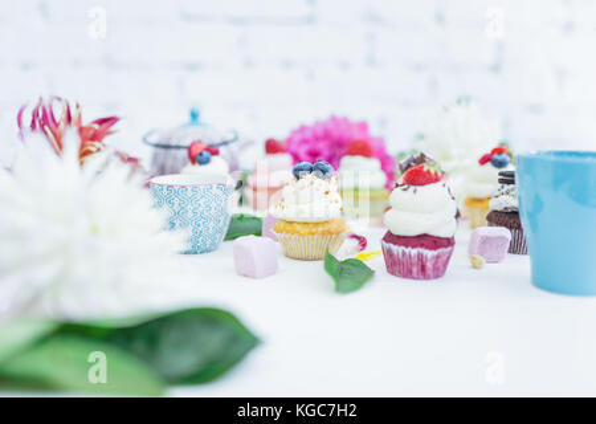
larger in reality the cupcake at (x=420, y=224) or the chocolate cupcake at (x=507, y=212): the cupcake
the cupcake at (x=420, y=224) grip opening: 0.062 meters
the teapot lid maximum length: 0.117 meters
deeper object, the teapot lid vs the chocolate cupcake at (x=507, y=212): the teapot lid
